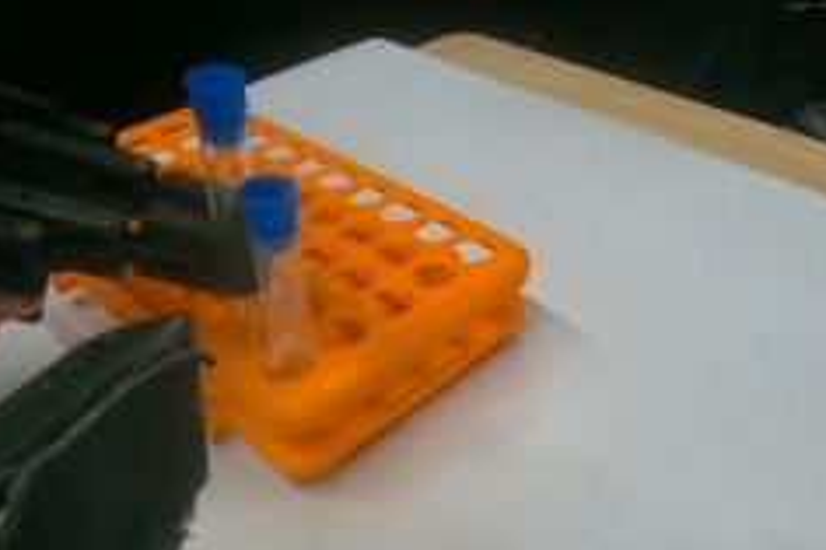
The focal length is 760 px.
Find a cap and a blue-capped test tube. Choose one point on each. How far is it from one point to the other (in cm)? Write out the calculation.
Cap: pixel (211, 82), depth ~ 20.9 cm
Blue-capped test tube: pixel (267, 190), depth ~ 21.5 cm
Offset in the image plane ~ 3.2 cm
Depth offset = 21.5 - 20.9 = 0.6 cm
Straight-line distance = sqrt(offset in the image plane**2 + depth offset**2) = sqrt(3.2**2 + 0.6**2) = 3.3 cm
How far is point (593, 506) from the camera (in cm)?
26.5
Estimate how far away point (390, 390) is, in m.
0.281
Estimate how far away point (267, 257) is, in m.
0.223
